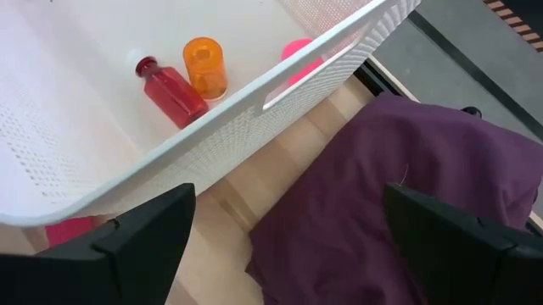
In camera coordinates, pixel [139, 85] has a depth of 327mm.
In camera coordinates, pixel [398, 233] has a depth of 96mm.
In camera coordinates, pixel [343, 275] has a depth of 246mm.
In camera coordinates, pixel [39, 272] has a depth of 41mm.
In camera coordinates, pixel [399, 256] has a depth of 255mm.
In camera coordinates, pixel [225, 278] has a depth of 290mm.
